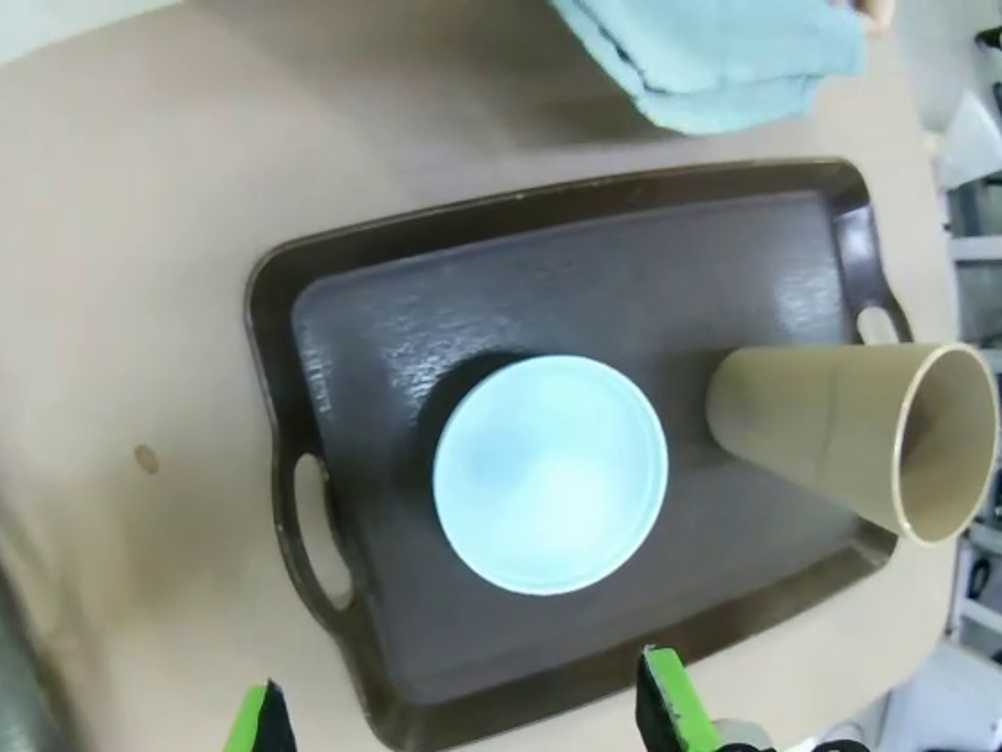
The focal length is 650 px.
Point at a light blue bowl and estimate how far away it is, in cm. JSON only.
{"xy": [550, 473], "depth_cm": 32.0}
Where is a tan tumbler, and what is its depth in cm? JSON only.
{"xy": [859, 439], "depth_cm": 23.1}
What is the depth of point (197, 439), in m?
0.32
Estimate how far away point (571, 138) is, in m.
0.34
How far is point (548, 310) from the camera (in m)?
0.35
